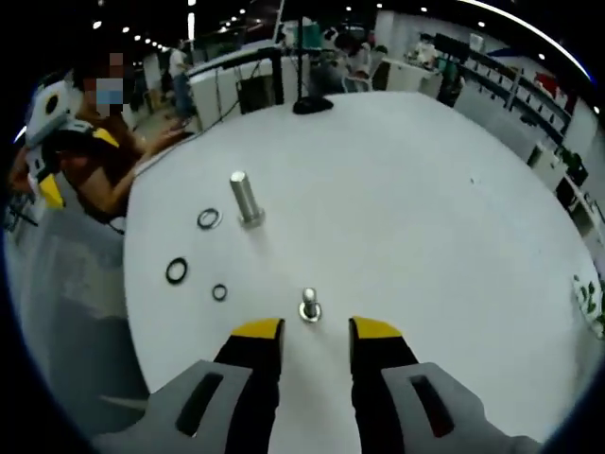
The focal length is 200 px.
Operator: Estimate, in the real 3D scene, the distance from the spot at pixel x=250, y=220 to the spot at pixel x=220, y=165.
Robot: The spot at pixel x=220, y=165 lies at a distance from the spot at pixel x=250, y=220 of about 16.0cm.
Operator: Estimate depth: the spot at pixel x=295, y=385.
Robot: The spot at pixel x=295, y=385 lies at roughly 13.3cm from the camera.
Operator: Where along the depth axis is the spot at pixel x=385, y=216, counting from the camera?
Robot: In camera coordinates, the spot at pixel x=385, y=216 has a depth of 23.9cm.
